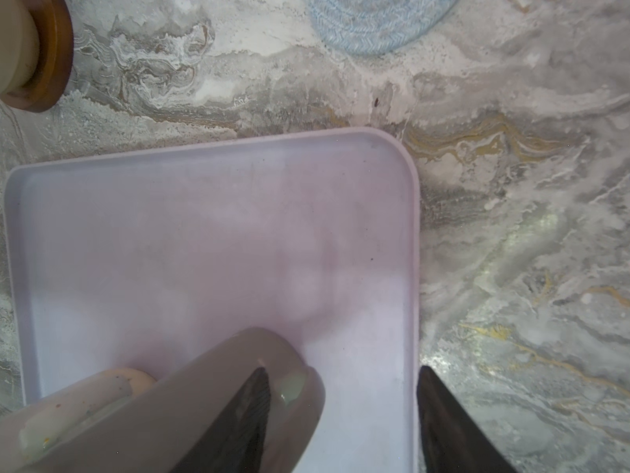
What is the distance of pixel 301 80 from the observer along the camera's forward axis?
171 mm

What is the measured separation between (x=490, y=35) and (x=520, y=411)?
19.0 cm

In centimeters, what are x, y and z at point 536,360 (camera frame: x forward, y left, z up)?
(13.4, -12.0, -6.3)

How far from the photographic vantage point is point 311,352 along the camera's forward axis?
0.597 ft

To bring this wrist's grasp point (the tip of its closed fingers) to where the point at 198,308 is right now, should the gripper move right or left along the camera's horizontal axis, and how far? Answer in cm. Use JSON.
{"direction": "left", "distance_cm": 9.9}

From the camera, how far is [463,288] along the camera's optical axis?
0.474 ft

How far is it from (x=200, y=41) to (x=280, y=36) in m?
0.065

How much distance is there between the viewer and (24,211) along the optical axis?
0.289 meters

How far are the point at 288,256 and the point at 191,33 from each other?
0.167 m

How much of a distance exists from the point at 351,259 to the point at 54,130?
0.989 feet

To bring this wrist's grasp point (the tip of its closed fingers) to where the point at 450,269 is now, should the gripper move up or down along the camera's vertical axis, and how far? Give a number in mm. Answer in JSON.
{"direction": "up", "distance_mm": 31}

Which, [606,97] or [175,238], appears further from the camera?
[175,238]

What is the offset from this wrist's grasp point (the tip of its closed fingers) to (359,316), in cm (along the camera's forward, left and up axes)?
(7.1, -1.9, 0.2)

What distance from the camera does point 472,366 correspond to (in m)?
0.146

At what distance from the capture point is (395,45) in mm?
144

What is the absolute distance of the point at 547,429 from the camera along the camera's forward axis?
13.4cm

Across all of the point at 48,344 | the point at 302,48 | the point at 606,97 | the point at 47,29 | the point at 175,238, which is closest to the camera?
the point at 606,97

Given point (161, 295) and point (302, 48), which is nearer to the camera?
point (302, 48)

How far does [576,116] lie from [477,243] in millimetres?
73

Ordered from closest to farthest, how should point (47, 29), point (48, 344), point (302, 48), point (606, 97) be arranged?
point (606, 97), point (302, 48), point (47, 29), point (48, 344)

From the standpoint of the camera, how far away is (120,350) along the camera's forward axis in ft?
0.838

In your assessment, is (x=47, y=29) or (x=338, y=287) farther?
(x=47, y=29)

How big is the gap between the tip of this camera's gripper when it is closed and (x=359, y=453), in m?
0.117

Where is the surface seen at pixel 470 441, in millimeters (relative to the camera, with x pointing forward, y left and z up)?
(63, -39, -47)

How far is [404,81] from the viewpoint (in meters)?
0.147

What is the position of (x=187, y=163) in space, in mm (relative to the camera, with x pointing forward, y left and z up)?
(208, 94, 51)

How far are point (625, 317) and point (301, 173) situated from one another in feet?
0.611
